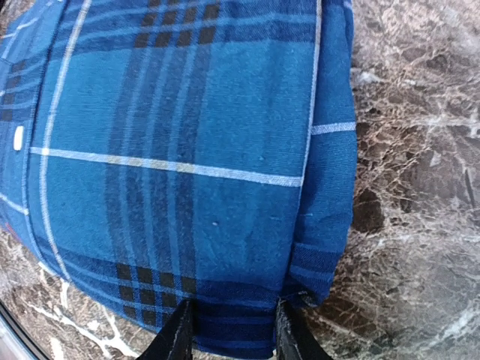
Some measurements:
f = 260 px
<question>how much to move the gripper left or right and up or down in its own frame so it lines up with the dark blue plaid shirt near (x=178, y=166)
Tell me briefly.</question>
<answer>Move the gripper 19 mm left and 55 mm up.</answer>
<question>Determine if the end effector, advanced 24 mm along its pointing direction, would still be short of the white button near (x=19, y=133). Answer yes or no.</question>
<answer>yes</answer>
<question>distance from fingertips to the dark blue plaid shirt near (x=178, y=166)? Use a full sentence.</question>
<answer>The dark blue plaid shirt near (x=178, y=166) sits 60 mm from the gripper's fingertips.</answer>
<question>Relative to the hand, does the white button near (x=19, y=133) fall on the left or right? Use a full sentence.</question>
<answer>The lateral correction needed for the white button near (x=19, y=133) is to the left.</answer>
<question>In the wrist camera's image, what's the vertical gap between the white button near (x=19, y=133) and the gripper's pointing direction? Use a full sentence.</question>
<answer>Aligning the fingers with the white button near (x=19, y=133), as seen in the wrist camera, takes a vertical move of 66 mm up.</answer>
